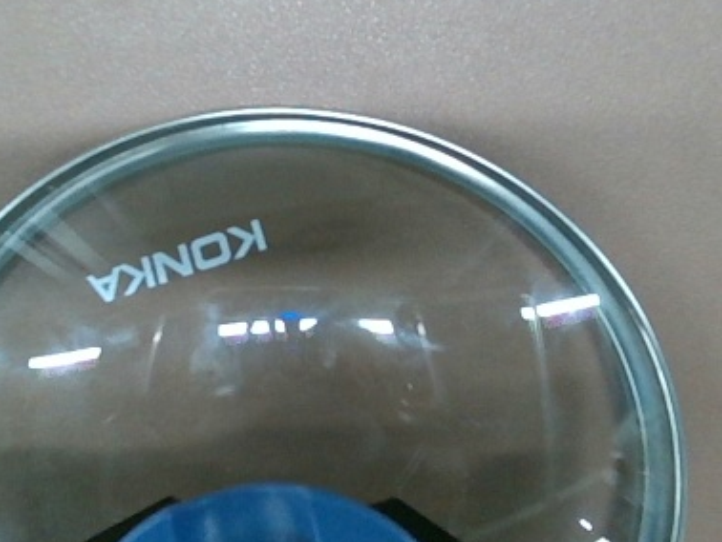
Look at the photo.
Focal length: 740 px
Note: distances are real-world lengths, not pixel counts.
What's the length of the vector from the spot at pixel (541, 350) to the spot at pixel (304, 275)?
5.7 cm
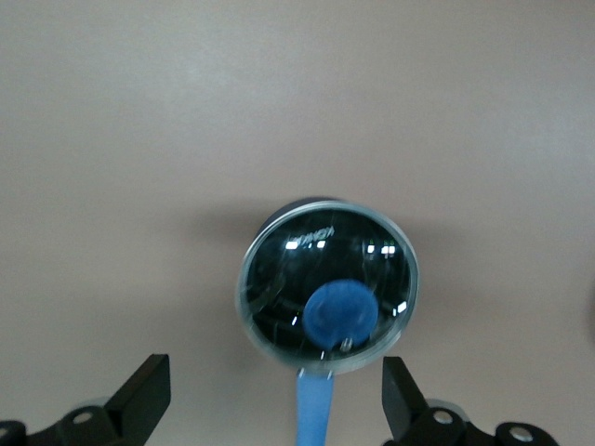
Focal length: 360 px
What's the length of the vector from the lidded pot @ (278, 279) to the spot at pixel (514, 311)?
32.8 cm
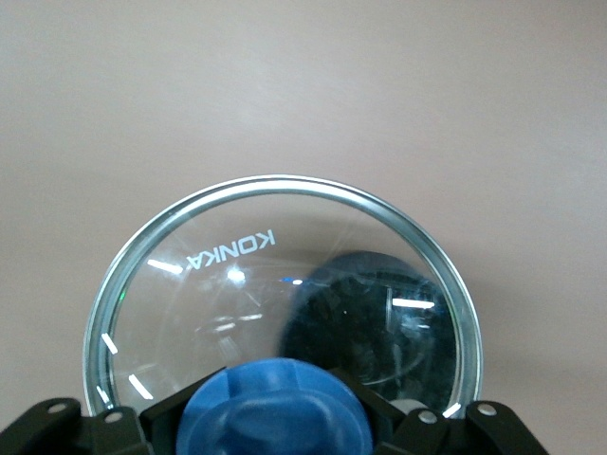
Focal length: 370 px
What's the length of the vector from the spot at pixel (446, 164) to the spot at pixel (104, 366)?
32.6 cm
